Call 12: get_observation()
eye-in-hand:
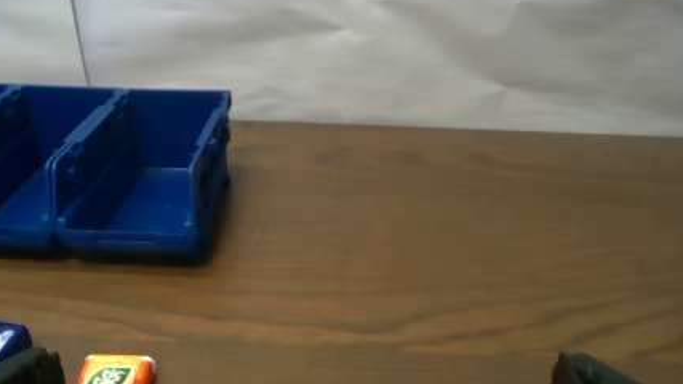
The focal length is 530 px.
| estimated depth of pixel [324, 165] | 0.521 metres. |
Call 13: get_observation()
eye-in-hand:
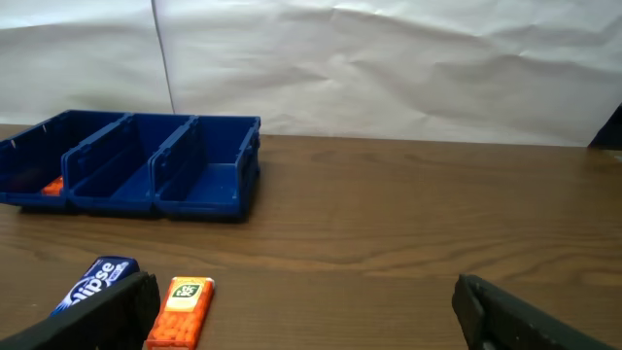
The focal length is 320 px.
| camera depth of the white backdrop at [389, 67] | 0.532 metres. |
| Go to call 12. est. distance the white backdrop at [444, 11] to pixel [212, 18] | 0.240 metres. |
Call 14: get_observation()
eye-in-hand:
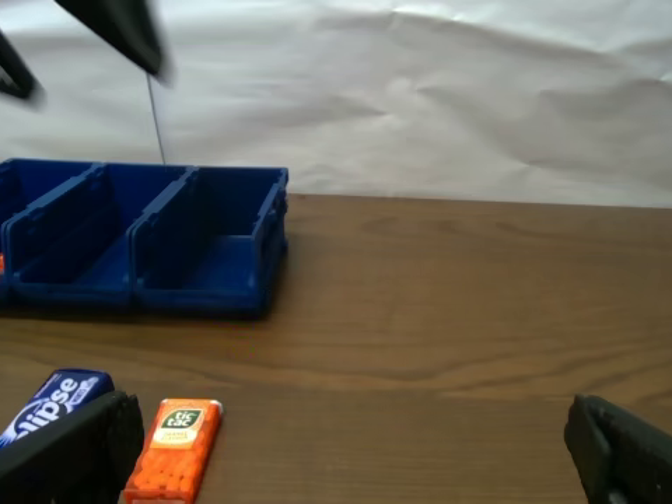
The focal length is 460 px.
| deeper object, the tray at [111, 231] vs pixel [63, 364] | The tray at [111, 231]. |
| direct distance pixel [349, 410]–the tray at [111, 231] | 0.332 metres. |
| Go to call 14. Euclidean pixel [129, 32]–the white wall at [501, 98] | 0.424 metres. |
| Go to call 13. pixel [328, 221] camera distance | 0.390 metres. |
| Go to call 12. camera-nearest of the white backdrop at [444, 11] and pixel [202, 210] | Pixel [202, 210]. |
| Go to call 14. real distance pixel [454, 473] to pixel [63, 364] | 0.285 metres. |
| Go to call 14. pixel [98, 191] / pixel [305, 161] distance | 0.238 metres. |
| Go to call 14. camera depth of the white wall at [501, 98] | 0.523 metres. |
